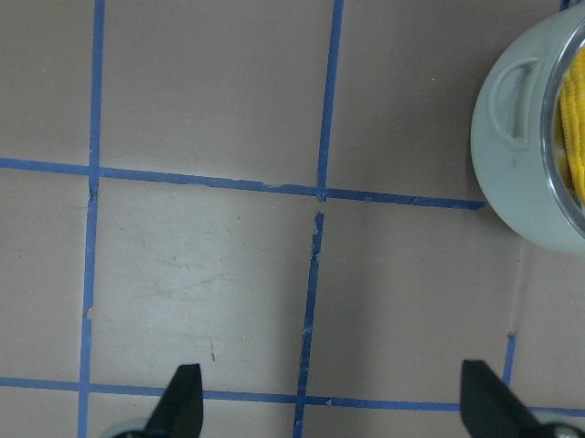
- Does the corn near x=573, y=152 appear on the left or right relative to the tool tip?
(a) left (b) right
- (b)
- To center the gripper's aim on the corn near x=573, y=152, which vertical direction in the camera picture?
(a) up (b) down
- (a)
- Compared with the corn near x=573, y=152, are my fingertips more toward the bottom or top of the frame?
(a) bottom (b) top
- (a)
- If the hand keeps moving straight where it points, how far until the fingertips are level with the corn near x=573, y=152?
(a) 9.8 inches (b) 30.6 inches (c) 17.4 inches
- (a)
